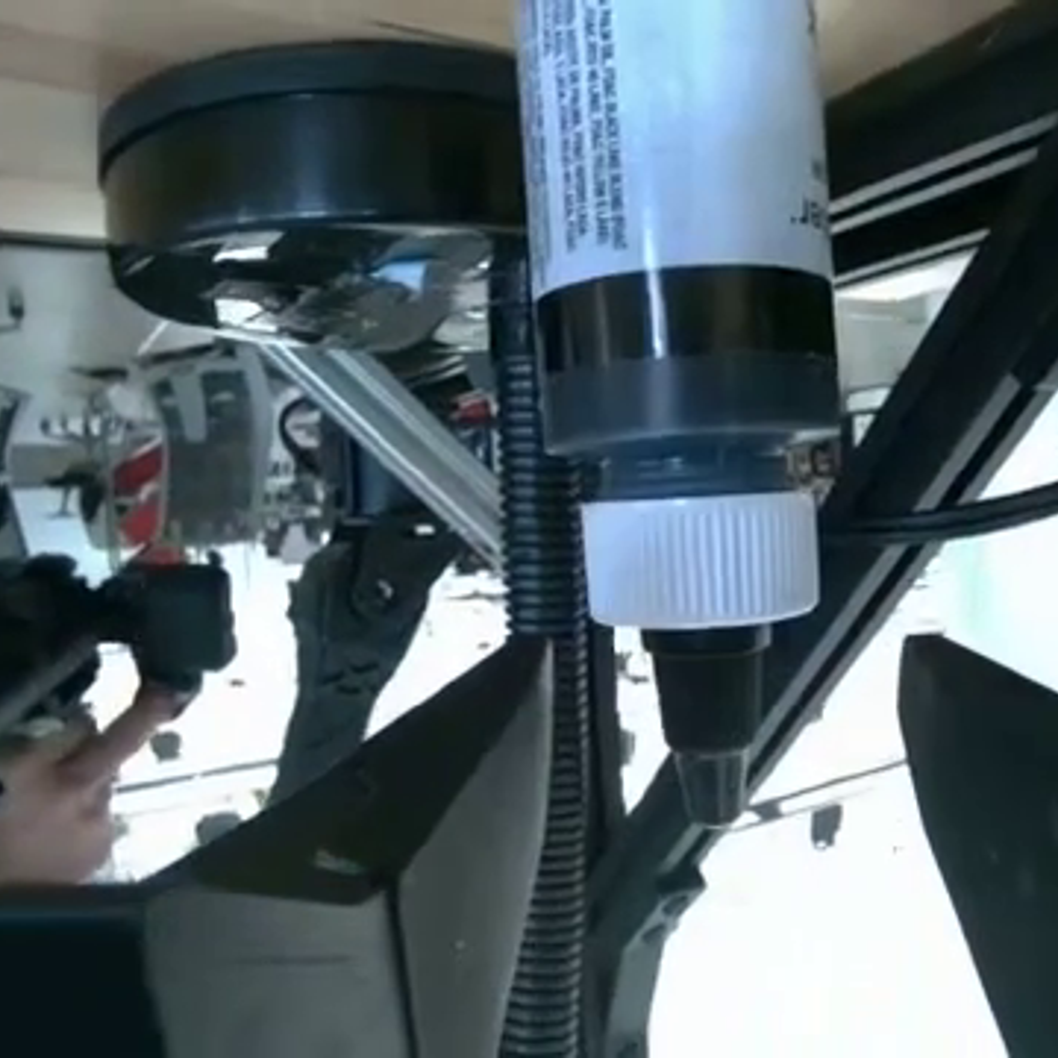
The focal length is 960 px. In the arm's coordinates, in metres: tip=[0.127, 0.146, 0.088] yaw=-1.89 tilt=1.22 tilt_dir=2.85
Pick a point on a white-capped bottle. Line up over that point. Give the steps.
White-capped bottle: at (668, 295)
Where the gripper would land: (739, 451)
Offset right in the picture ≈ -0.007 m
Offset up in the picture ≈ 0.004 m
Picture right, in the arm's axes = (cos(yaw), sin(yaw)) = (cos(-1.89), sin(-1.89)) = (-0.314, -0.949)
Picture up, in the arm's axes = (-sin(yaw), cos(yaw)) = (0.949, -0.314)
Move = offset right × picture right + offset up × picture up = -0.007 × (-0.314, -0.949) + 0.004 × (0.949, -0.314) = (0.006, 0.005) m
New position = tip + move = (0.127, 0.146) + (0.006, 0.005) = (0.133, 0.151) m
Distance to move = √(0.006² + 0.005²) = 0.008 m
Lined up already (within 0.02 m)? 0.008 < 0.02, so yes
